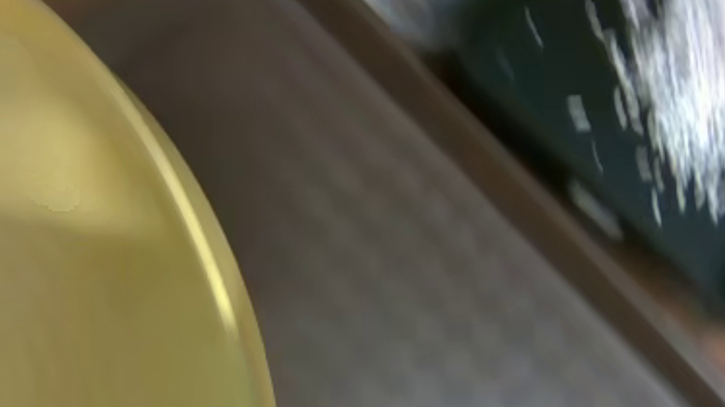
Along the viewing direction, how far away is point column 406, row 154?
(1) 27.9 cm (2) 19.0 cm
1

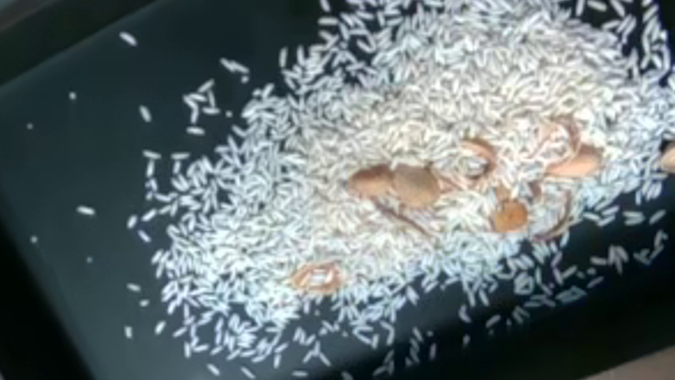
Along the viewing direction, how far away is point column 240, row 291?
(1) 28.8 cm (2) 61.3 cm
1

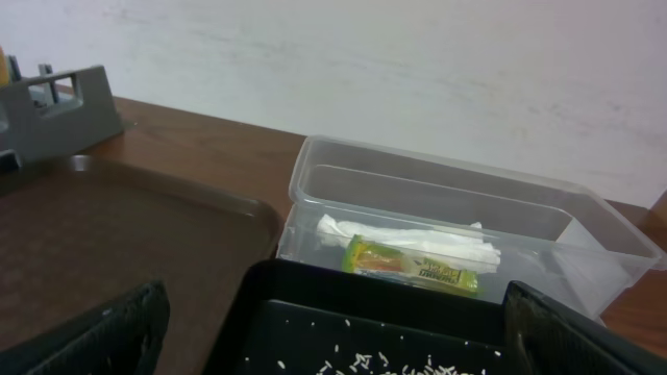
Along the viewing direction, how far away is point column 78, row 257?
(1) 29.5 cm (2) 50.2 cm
1

